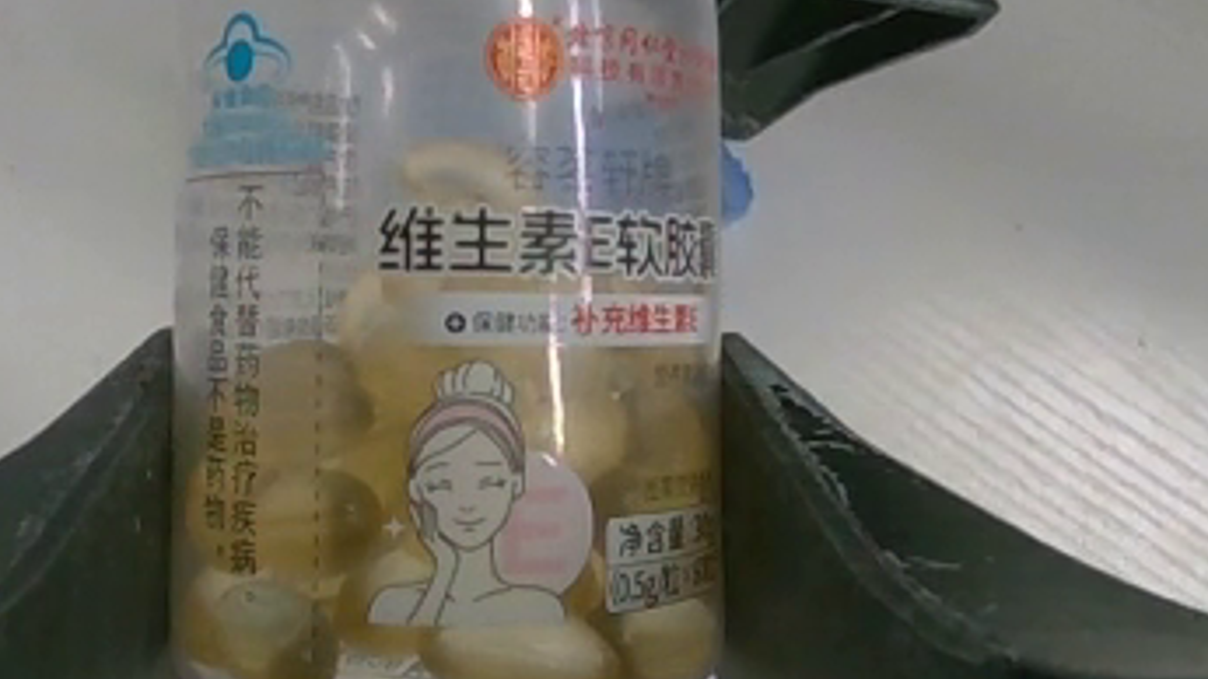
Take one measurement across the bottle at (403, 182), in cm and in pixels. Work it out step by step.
Actual size ≈ 4.7 cm
Edges: (187, 182), (719, 182)
Size in pixels = 719 - 187 = 532 px
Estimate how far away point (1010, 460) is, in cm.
38.8
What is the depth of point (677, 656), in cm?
11.1
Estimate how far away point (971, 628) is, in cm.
7.2
